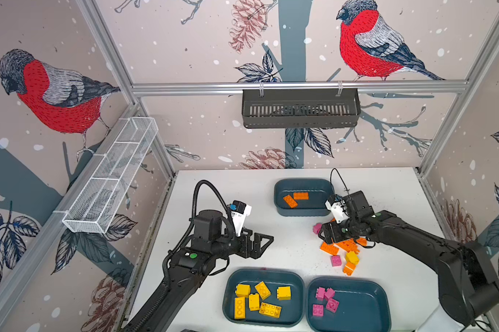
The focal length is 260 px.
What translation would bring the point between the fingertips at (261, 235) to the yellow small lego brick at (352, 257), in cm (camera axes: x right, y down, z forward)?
31.1, 10.2, 14.0
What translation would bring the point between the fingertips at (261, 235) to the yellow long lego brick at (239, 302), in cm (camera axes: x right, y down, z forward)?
-7.5, 22.6, 5.4
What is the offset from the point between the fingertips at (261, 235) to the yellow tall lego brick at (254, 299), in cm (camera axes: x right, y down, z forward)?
-2.6, 20.8, 3.8
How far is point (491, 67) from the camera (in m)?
0.885
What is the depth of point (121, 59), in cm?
89.1
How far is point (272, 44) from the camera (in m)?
0.888
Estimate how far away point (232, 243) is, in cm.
69.1
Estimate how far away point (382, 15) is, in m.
0.827
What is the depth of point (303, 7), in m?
0.814
